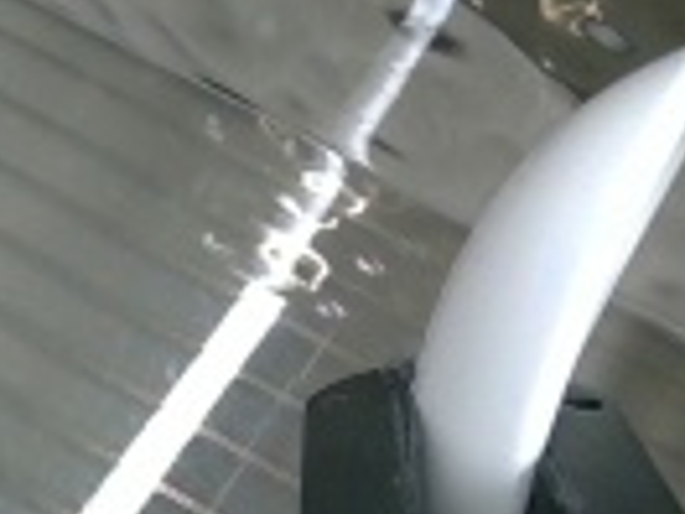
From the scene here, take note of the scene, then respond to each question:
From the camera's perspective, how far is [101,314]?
0.566 ft

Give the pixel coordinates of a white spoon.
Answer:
[552, 293]

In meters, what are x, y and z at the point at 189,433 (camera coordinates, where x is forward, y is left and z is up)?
(0.164, 0.023, -0.026)

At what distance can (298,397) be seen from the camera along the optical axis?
0.17 meters

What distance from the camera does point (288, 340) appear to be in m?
0.17

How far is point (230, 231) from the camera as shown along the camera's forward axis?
178 millimetres

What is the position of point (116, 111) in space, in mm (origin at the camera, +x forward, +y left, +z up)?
(187, 37, 23)

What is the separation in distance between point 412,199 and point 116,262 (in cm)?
4.7

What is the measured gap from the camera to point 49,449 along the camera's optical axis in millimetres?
164

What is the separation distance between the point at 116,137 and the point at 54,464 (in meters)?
0.05

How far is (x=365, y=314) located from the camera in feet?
0.56

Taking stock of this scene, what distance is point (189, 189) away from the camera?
0.18 m

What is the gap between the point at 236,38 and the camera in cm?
17.5
